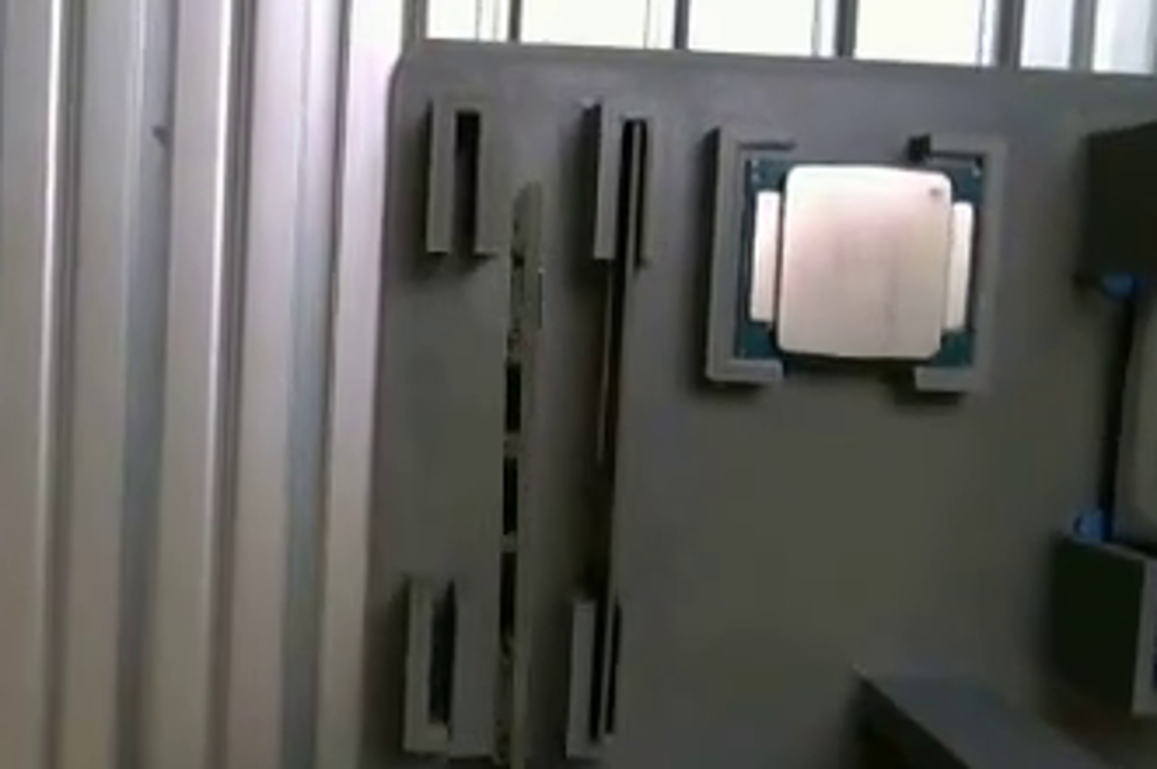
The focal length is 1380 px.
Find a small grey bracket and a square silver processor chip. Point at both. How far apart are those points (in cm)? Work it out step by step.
Small grey bracket: at (1102, 585), depth ≈ 30.1 cm
Square silver processor chip: at (854, 277), depth ≈ 30.4 cm
Difference in the image plane ≈ 8.7 cm
Depth difference = 30.4 - 30.1 = 0.3 cm
Total distance = sqrt(difference in the image plane^2 + depth difference^2) = sqrt(8.7^2 + 0.3^2) = 8.7 cm
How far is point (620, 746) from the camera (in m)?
0.32
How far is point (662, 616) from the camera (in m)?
0.32
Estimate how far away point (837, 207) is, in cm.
30.3
